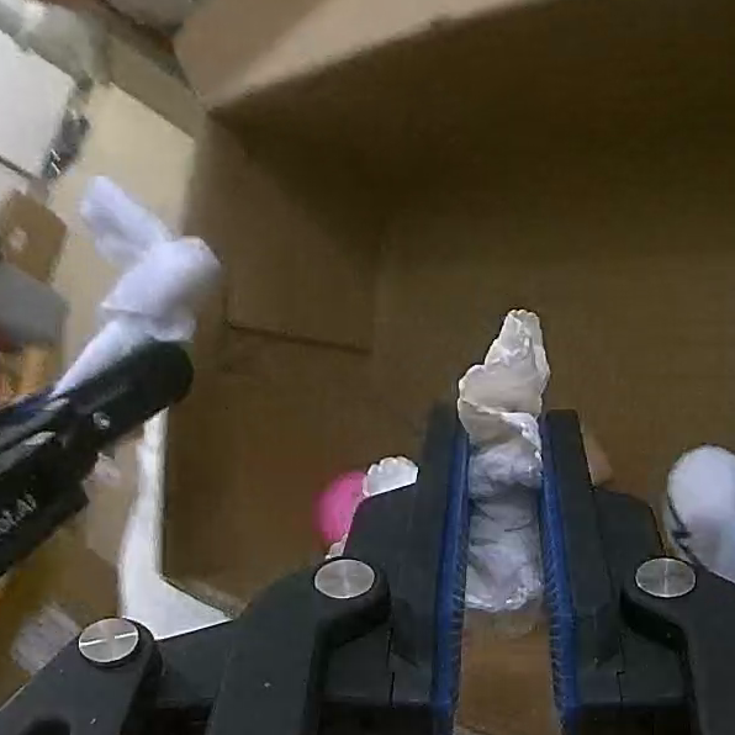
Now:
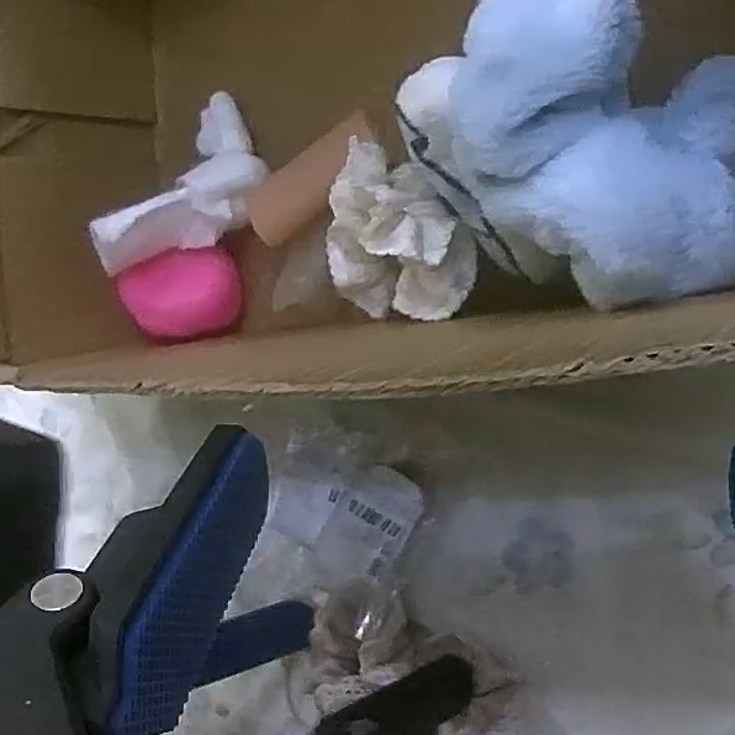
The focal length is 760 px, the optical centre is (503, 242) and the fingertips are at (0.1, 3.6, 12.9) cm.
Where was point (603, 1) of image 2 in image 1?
out of view
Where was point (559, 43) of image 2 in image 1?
out of view
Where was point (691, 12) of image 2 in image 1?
out of view
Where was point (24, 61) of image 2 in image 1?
[257, 277]
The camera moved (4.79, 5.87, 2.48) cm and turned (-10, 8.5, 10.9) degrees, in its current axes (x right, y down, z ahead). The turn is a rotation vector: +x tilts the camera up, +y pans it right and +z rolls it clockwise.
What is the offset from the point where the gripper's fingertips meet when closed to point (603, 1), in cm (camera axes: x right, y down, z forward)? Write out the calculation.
In image 1: out of view, so can't triangulate
Depth by eye ≈ 14.7 cm
Right of the camera ≈ 2.0 cm
Down from the camera ≈ -4.9 cm
Offset = (right, down, depth) − fingertips = (2.0, -4.9, 14.7) − (0.1, 3.6, 12.9) = (1.9, -8.5, 1.8) cm
Would the fingertips close on that exact spot? no
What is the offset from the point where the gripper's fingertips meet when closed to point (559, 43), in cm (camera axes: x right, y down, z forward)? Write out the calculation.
In image 1: out of view, so can't triangulate
Depth by eye ≈ 14.3 cm
Right of the camera = (x − centre x) × depth / focal length = (559 − 503) × 14.3 / 760 = 1.1 cm
Down from the camera = (y − centre y) × depth / focal length = (43 − 242) × 14.3 / 760 = -3.7 cm
Offset = (right, down, depth) − fingertips = (1.1, -3.7, 14.3) − (0.1, 3.6, 12.9) = (1.0, -7.3, 1.4) cm
Would the fingertips close on that exact spot? no
